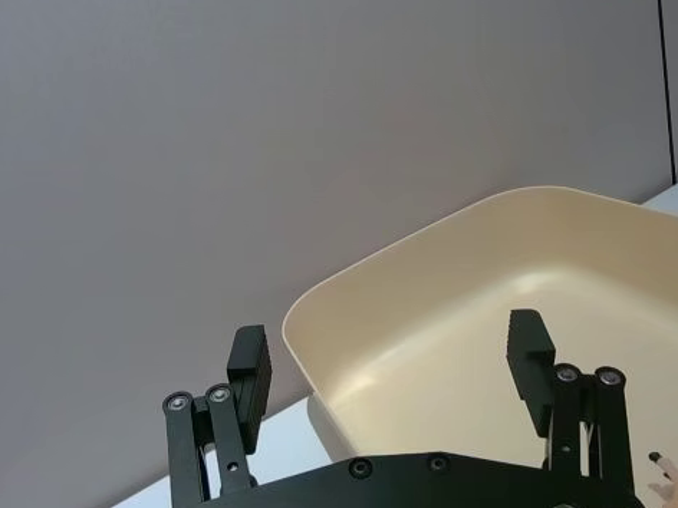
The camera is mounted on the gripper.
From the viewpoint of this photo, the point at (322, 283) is 15 inches away.
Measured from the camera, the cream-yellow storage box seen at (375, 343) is 16 inches away.
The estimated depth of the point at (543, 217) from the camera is 17 inches.
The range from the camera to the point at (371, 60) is 14 inches.
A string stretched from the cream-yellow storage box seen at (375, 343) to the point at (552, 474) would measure 11 inches.
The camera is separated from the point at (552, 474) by 5 inches.
